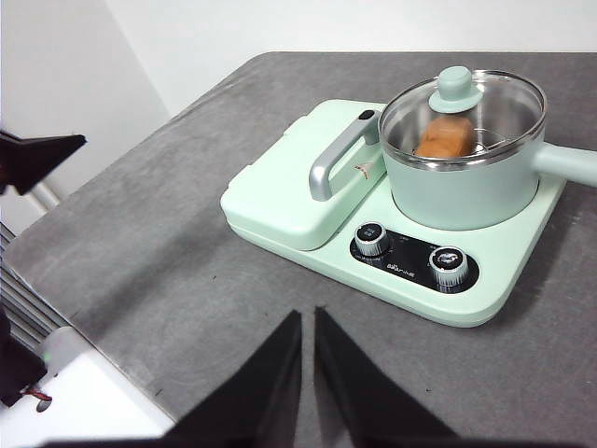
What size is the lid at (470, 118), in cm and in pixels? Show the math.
Actual size ≈ 15.2 cm
Edges: (381, 118), (544, 118)
Size in the image = 544 − 381 = 163 px
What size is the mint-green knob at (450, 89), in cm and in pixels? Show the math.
Actual size ≈ 4.1 cm
Edges: (441, 73), (462, 111)
Size in the image = √((462 − 441)² + (111 − 73)²) = 43 px
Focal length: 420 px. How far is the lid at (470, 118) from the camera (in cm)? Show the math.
Distance = focal length × actual size ÷ size in the image = 420 × 15.2 ÷ 163 = 39.2 cm
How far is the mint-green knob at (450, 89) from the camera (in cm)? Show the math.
Distance = focal length × actual size ÷ size in the image = 420 × 4.1 ÷ 43 = 40.0 cm
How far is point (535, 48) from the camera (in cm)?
72.8
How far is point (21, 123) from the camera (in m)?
1.343
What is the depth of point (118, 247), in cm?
68.6
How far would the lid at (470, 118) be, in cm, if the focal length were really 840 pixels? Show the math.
Distance = focal length × actual size ÷ size in the image = 840 × 15.2 ÷ 163 = 78.3 cm
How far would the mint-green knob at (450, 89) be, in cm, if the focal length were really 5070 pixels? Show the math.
Distance = focal length × actual size ÷ size in the image = 5070 × 4.1 ÷ 43 = 483.4 cm
